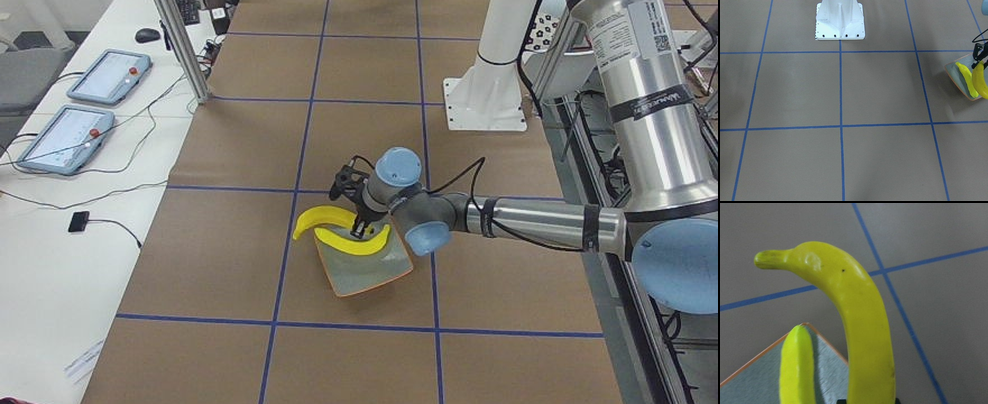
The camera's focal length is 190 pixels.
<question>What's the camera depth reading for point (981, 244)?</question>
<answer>~0.451 m</answer>
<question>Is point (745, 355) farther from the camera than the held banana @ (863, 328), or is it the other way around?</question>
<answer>Point (745, 355)</answer>
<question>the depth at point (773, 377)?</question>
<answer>~0.248 m</answer>
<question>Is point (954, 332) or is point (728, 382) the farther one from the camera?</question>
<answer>Point (954, 332)</answer>
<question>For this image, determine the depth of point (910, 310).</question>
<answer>~0.364 m</answer>
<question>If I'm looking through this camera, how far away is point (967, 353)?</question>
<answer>~0.351 m</answer>
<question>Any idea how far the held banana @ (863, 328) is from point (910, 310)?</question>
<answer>~0.272 m</answer>
